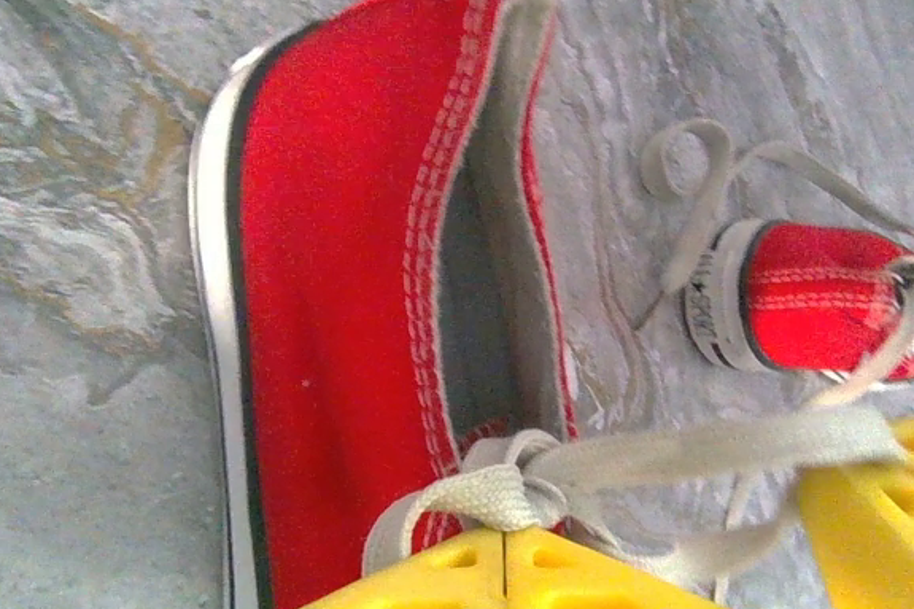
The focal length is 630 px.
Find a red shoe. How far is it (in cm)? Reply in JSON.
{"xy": [377, 288], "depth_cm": 10.5}
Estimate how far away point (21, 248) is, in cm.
11.4
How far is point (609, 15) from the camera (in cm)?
23.2
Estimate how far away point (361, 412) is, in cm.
10.8
